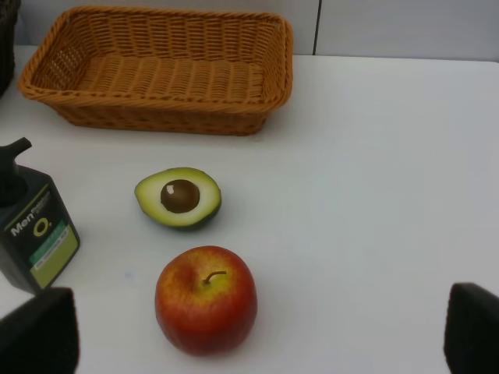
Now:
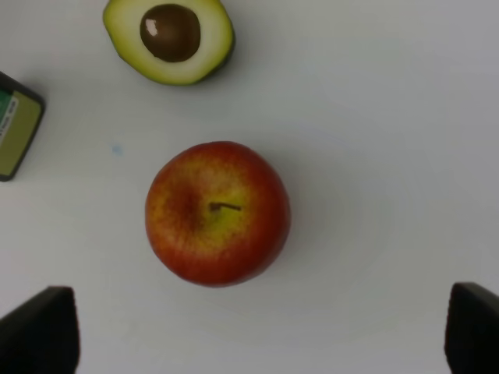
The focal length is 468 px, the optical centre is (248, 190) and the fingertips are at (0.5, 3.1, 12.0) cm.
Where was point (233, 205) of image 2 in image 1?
[222, 271]
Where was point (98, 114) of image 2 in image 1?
[118, 252]
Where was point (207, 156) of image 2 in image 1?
[204, 249]
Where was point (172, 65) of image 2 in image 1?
[179, 215]
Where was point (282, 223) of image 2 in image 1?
[252, 298]
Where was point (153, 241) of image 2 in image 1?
[161, 302]
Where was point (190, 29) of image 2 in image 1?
[194, 192]
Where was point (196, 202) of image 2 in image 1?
[194, 277]
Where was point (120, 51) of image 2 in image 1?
[144, 208]
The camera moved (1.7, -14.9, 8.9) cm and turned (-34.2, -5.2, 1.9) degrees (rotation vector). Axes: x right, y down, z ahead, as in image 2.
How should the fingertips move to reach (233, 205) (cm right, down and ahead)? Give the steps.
Match in image 1: (222, 271)
Lens distortion: small
Without the rotation = (222, 271) rotated by (34.2, 5.2, -1.9) degrees = (263, -22)
Disparity in y = -22 - 205 = -227 px
Pixels from centre = -22 - 190 = -212 px
Depth = (focal length × move down - pixels from centre × move ahead) / disparity = (468 × (-14.9) - (-212) × 8.9) / (-227) = (-6973.2 - (-1886.8)) / (-227) = -5086.4 / (-227) = 22.4 cm
Right of the camera = (x - centre x) × depth / focal length = (233 - 248) × 22.4 / 468 = -0.7 cm
Down from the camera = (y - centre y) × depth / focal length = (205 - 190) × 22.4 / 468 = 0.7 cm
From the fingertips = (right, down, depth) - fingertips = (-0.7, 0.7, 22.4) - (0.5, 3.1, 12.0) = (-1.2, -2.4, 10.4) cm
Would closing now pinch that exact spot? no
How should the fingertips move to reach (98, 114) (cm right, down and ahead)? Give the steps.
Match in image 1: (118, 252)
Lens distortion: small
Without the rotation = (118, 252) rotated by (34.2, 5.2, -1.9) degrees = (150, -39)
Disparity in y = -39 - 114 = -153 px
Pixels from centre = -39 - 190 = -229 px
Depth = (focal length × move down - pixels from centre × move ahead) / disparity = (468 × (-14.9) - (-229) × 8.9) / (-153) = (-6973.2 - (-2038.1)) / (-153) = -4935.1 / (-153) = 32.3 cm
Right of the camera = (x - centre x) × depth / focal length = (98 - 248) × 32.3 / 468 = -10.4 cm
Down from the camera = (y - centre y) × depth / focal length = (114 - 190) × 32.3 / 468 = -5.2 cm
From the fingertips = (right, down, depth) - fingertips = (-10.4, -5.2, 32.3) - (0.5, 3.1, 12.0) = (-10.9, -8.3, 20.3) cm
Would closing now pinch that exact spot? no
